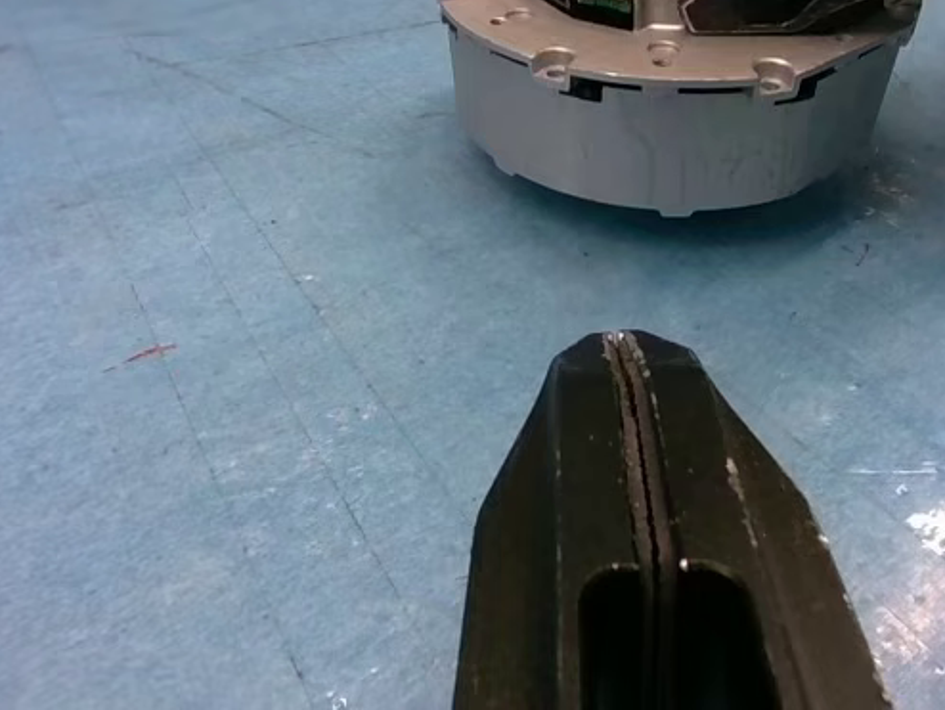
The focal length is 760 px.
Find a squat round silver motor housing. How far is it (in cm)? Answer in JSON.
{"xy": [637, 111], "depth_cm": 12.7}
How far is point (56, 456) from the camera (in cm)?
11.6
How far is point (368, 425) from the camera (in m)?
0.120
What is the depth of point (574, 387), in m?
0.079
